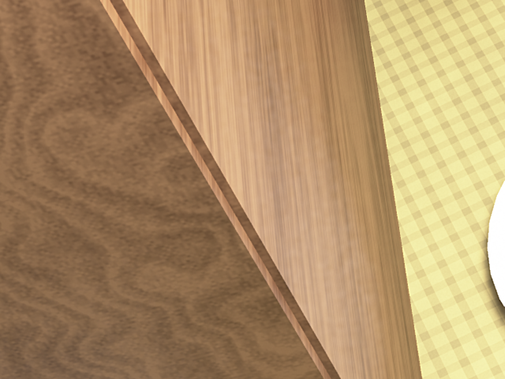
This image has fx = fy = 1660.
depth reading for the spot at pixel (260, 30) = 26.4 inches
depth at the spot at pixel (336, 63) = 33.1 inches
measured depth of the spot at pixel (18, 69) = 19.3 inches
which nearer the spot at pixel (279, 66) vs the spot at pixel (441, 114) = the spot at pixel (279, 66)
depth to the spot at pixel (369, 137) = 34.9 inches
